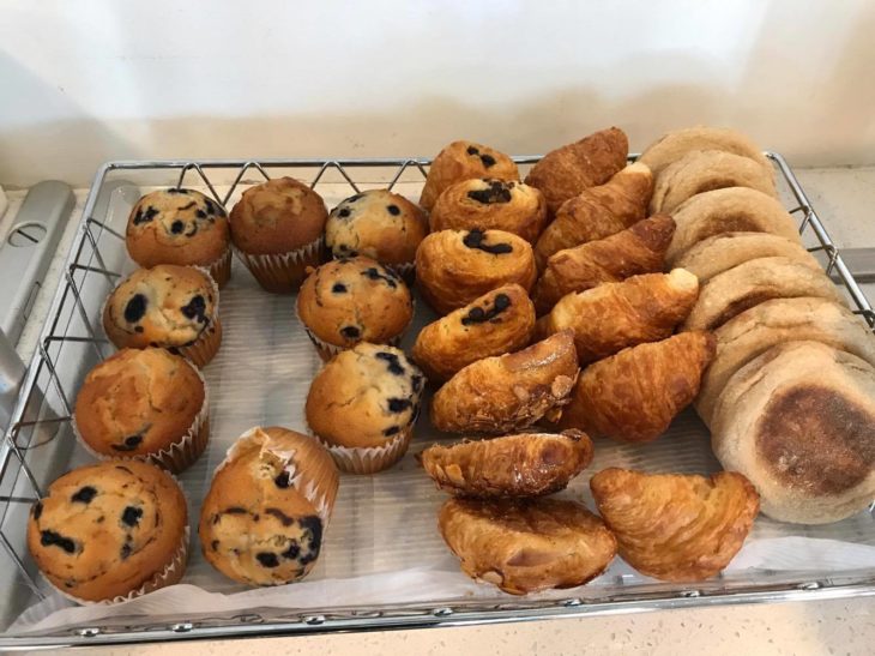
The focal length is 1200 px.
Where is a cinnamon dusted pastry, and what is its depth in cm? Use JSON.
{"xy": [526, 542], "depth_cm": 60.3}
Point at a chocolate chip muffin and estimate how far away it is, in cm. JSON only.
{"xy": [110, 531], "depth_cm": 61.9}
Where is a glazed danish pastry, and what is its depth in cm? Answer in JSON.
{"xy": [471, 265], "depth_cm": 69.0}
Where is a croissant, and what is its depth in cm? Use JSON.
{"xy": [508, 464], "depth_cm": 61.4}
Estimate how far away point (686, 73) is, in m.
0.867
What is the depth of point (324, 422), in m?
0.674
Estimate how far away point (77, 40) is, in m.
0.816
